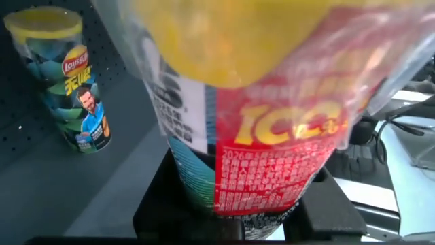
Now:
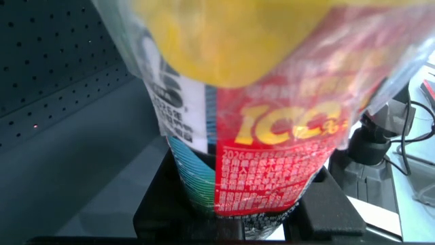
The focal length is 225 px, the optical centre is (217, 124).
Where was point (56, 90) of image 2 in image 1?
[14, 119]
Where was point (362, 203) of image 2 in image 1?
[356, 185]
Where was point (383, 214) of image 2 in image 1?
[377, 193]
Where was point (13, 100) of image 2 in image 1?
out of view
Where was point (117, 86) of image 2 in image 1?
hidden
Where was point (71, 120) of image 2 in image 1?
[39, 148]
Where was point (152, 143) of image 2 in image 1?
[129, 159]
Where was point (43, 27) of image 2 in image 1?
out of view
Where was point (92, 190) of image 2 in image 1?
[66, 221]
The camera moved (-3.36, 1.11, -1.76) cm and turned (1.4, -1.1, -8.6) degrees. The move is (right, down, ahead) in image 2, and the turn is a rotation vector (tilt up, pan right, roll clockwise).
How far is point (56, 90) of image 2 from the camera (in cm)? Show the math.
Same point in image 1: (14, 119)
Lens distortion: small
With the camera's turn undone = (14, 119) rotated by (-1.4, 1.1, 8.6) degrees = (25, 95)
Shift in x = 25 - 56 = -31 px
Pixels from centre = 25 - 217 = -192 px
Depth = (focal length * move right - pixels from centre * move ahead) / shift = (225 * (-3.36) - (-192) * (-1.76)) / (-31) = (-756 - 337.92) / (-31) = -1093.92 / (-31) = 35.3 cm
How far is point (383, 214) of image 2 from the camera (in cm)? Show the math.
Same point in image 1: (377, 193)
Lens distortion: small
With the camera's turn undone = (377, 193) rotated by (-1.4, 1.1, 8.6) degrees = (372, 224)
Shift in x = 372 - 383 = -11 px
Pixels from centre = 372 - 217 = 155 px
Depth = (focal length * move right - pixels from centre * move ahead) / shift = (225 * (-3.36) - 155 * (-1.76)) / (-11) = (-756 - (-272.8)) / (-11) = -483.2 / (-11) = 43.9 cm
